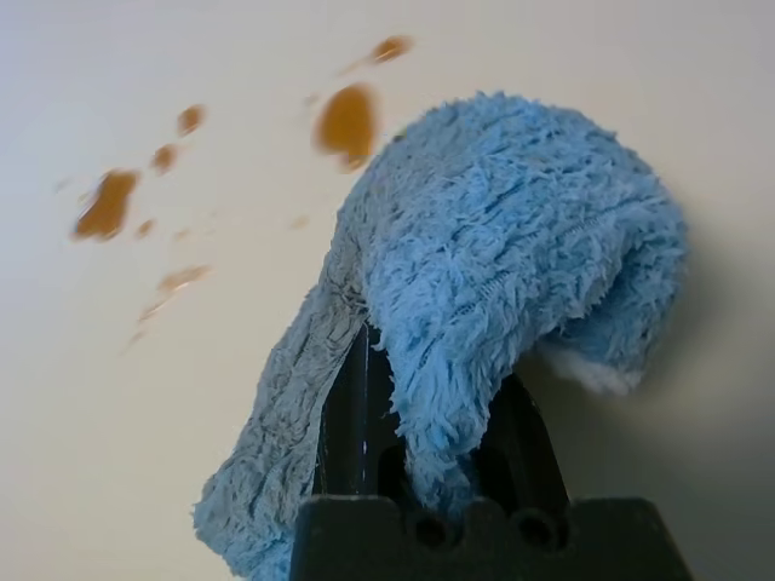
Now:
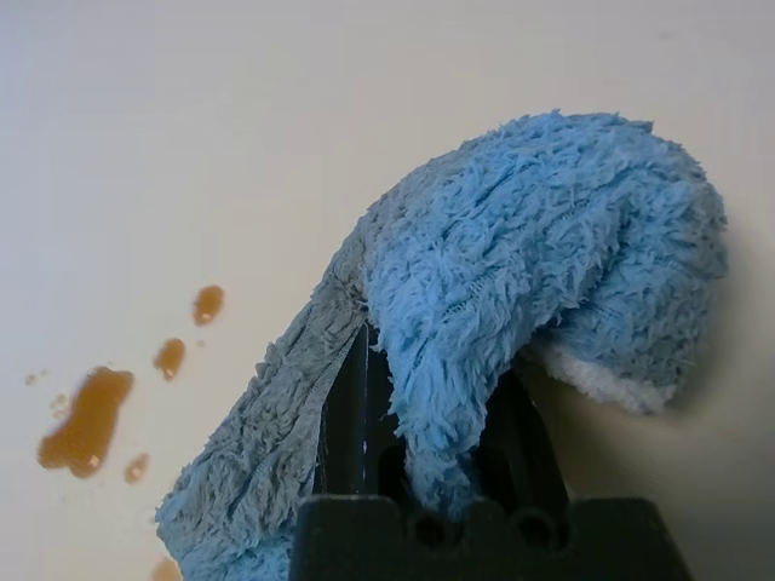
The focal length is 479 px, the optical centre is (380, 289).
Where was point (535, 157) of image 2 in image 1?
moved
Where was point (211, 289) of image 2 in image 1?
[193, 112]
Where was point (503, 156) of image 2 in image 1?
moved
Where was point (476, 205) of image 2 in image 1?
moved
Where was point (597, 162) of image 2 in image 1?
moved
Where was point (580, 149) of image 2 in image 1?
moved
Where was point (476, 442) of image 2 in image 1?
on the gripper
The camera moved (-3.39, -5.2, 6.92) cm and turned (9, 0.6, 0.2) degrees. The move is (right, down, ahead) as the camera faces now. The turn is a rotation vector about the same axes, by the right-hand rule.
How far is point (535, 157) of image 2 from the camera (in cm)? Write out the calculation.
Same point in image 1: it moved, so can't triangulate
Depth ≈ 9.1 cm
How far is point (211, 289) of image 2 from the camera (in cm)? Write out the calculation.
Same point in image 1: (193, 112)
Lens distortion: small
Without the rotation = (193, 112) rotated by (-9, -0.6, -0.2) degrees = (195, 194)
Parallax in y = 194 - 289 = -95 px
Pixels from centre = 194 - 289 = -95 px
Depth = (focal length * move down - pixels from centre * move ahead) / parallax = (479 * (-5.2) - (-95) * 6.92) / (-95) = (-2490.8 - (-657.4)) / (-95) = -1833.4 / (-95) = 19.3 cm
